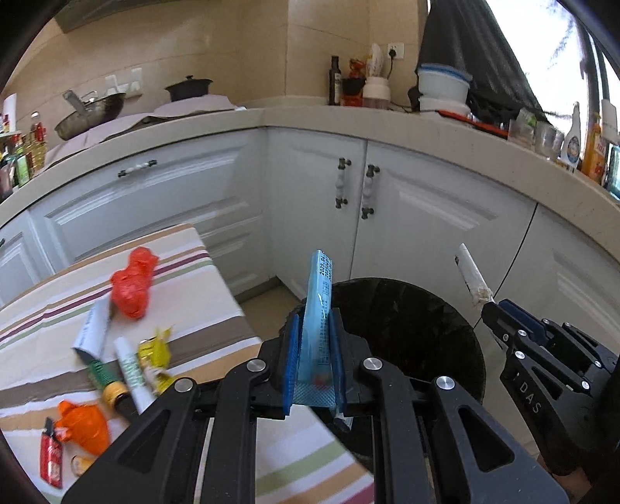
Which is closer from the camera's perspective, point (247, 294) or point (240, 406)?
point (240, 406)

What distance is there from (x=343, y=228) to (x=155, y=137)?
56.7cm

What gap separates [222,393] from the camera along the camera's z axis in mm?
61

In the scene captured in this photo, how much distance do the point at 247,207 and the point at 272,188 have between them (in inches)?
4.31

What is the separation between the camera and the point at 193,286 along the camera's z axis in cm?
24.1

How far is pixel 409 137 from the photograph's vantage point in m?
0.335

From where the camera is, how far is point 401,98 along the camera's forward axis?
0.763m

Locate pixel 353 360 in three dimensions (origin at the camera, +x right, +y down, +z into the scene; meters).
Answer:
(0.015, 0.037, 0.082)

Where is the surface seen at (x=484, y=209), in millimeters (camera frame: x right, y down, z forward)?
(273, -82, 301)

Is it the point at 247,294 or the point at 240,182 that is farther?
the point at 247,294

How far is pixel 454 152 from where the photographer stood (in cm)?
28.3

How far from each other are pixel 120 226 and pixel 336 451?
2.422ft

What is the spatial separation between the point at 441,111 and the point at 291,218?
588 mm

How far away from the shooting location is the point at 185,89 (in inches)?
24.33

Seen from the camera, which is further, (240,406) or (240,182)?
(240,182)

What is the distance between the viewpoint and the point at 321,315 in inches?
4.65

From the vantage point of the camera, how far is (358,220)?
543mm
